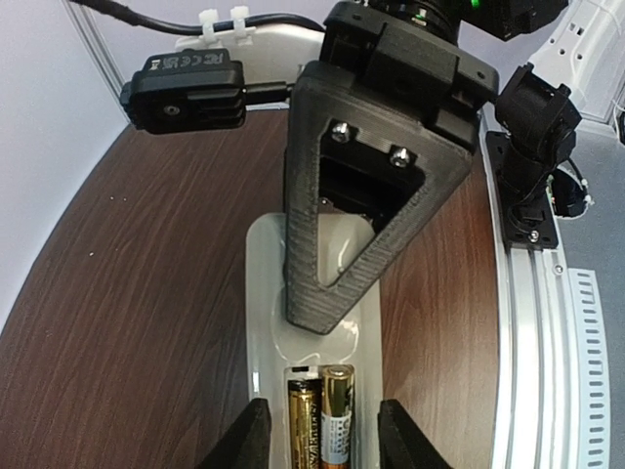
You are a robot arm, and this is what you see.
[INFO] depth at point (46, 163): 18.4 in.
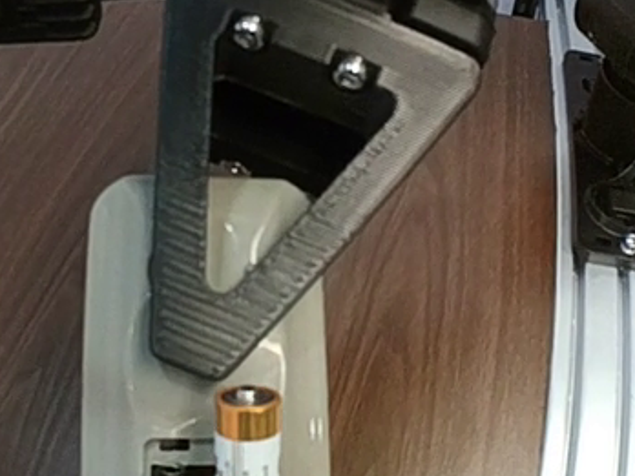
[INFO] depth at point (296, 294): 4.3 in.
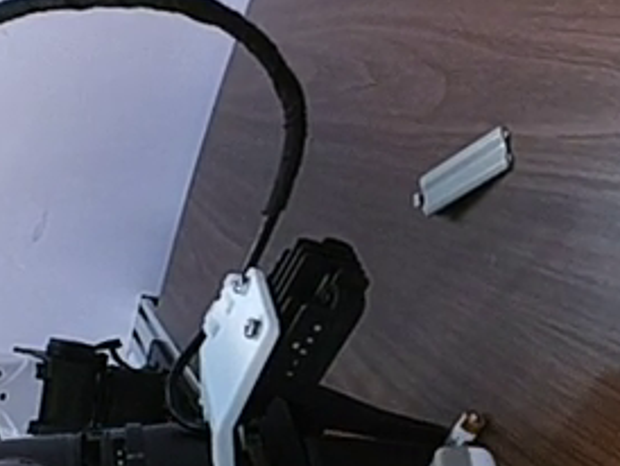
[INFO] depth at point (164, 374): 27.3 in.
